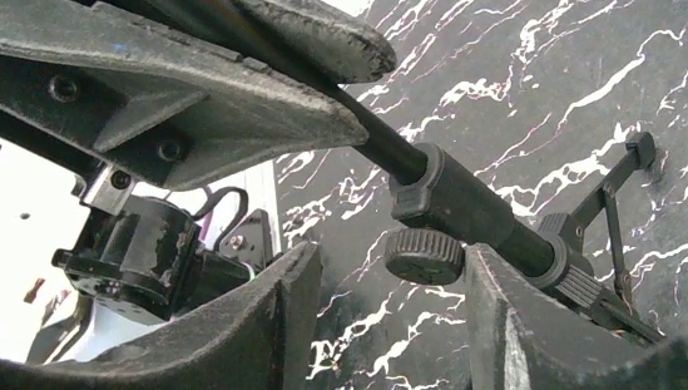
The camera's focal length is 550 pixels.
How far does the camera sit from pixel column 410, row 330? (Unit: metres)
Looks like 0.340 m.
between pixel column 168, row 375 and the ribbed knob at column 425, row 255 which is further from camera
The ribbed knob at column 425, row 255 is further away.
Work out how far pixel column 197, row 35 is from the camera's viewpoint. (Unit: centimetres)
11.5 cm or so.
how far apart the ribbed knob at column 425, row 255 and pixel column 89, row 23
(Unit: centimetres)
Straight line: 9.2 cm.
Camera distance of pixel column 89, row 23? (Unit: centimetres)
The depth is 11.6 cm.
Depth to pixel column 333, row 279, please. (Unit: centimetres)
Pixel column 333, row 279 sits about 42.3 cm away.
